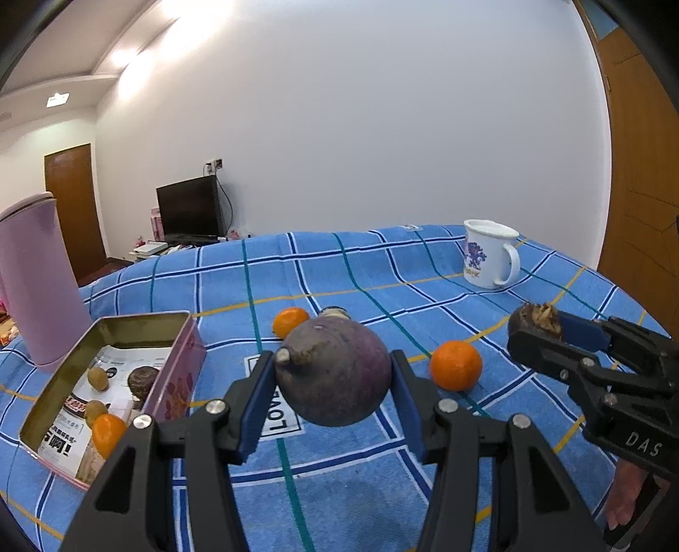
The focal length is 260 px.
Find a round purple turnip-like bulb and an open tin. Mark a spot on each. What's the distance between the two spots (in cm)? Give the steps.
Round purple turnip-like bulb: pixel (335, 370), depth ≈ 9.1 cm
Open tin: pixel (178, 378), depth ≈ 18.0 cm
Offset across the image ≈ 13.7 cm
Depth offset = 18.0 − 9.1 = 8.9 cm
Straight-line distance = √(offset across the image² + depth offset²) = √(13.7² + 8.9²) = 16.3 cm
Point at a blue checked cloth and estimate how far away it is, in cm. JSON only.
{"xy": [340, 467], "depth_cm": 14.3}
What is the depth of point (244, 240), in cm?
40.6
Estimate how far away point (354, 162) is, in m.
1.261
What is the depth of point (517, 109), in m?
0.788
